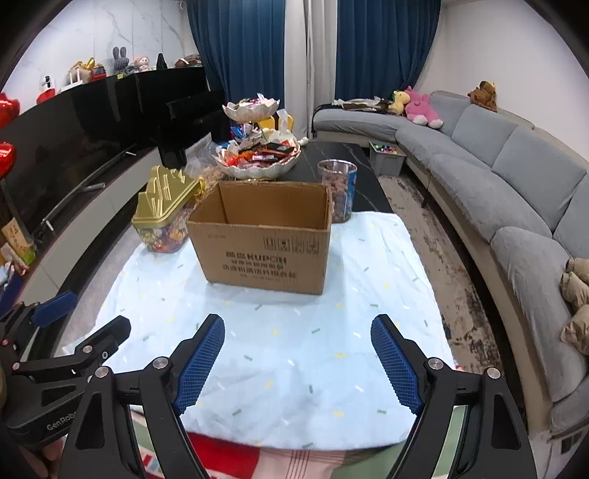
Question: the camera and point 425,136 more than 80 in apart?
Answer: No.

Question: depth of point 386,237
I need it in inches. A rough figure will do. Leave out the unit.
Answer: 21

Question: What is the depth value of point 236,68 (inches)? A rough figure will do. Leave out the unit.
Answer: 75

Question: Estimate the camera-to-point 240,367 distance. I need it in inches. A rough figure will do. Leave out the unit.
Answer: 12

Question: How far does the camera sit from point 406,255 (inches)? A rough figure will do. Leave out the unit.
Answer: 19

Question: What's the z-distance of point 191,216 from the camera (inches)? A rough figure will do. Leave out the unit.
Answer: 14

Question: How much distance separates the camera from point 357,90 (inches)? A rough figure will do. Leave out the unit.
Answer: 83

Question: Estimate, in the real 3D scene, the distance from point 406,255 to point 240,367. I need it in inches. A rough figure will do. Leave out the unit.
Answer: 16

